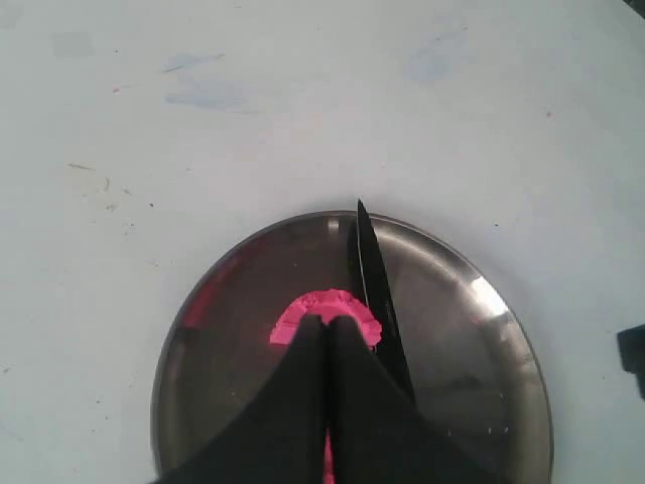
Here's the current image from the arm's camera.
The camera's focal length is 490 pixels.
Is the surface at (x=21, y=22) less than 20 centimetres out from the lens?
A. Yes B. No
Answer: B
